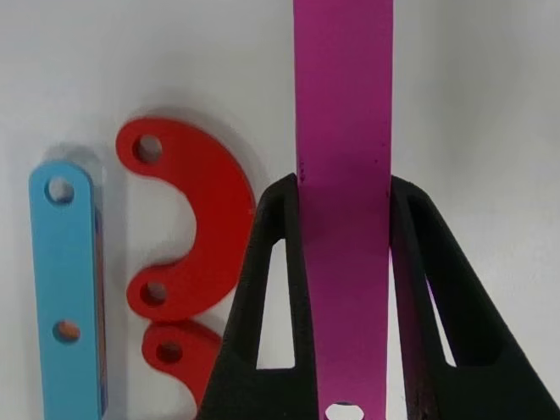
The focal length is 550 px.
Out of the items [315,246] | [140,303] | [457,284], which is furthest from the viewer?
[140,303]

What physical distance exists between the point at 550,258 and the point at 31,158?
0.183 meters

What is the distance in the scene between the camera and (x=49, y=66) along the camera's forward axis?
7.12 inches

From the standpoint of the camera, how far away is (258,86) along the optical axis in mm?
179

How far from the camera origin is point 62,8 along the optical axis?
176mm

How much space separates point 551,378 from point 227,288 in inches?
4.99

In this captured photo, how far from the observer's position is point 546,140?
17.9cm

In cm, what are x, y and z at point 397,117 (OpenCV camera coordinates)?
(3.9, -3.1, 17.9)

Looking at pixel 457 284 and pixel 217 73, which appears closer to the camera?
pixel 457 284

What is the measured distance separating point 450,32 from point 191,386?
0.494ft

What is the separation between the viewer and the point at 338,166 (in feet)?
0.395

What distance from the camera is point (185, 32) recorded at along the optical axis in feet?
0.576

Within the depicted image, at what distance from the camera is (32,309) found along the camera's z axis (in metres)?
0.203

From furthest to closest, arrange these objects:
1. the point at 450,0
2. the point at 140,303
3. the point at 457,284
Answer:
the point at 140,303 > the point at 450,0 > the point at 457,284

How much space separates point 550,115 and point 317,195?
102 mm

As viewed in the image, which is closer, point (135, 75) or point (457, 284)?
point (457, 284)

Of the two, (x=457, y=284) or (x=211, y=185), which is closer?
(x=457, y=284)

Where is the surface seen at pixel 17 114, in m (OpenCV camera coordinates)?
(-0.087, -0.032, 0.185)

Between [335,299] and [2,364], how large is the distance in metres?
0.148

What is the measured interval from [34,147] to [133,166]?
0.124 feet

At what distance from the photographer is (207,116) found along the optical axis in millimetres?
182

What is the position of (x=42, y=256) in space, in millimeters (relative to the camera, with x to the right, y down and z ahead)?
(-78, 16, 183)

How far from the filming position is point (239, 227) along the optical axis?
182mm
